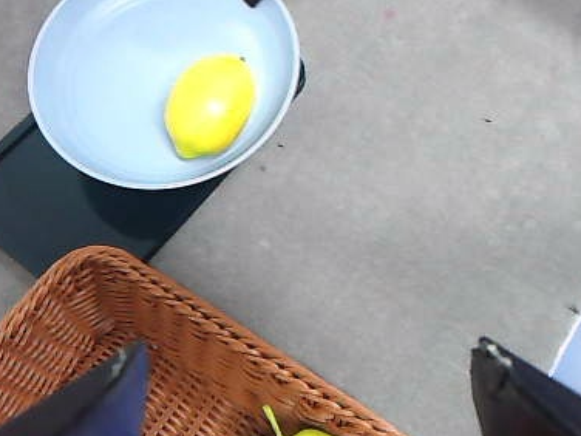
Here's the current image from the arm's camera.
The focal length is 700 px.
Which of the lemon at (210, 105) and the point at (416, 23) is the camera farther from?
point at (416, 23)
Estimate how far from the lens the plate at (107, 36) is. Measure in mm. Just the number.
612
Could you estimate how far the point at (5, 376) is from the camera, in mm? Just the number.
450
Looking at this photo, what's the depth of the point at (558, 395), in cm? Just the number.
10.3
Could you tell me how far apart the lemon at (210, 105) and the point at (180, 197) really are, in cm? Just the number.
7.6
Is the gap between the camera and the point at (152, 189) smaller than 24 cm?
No.
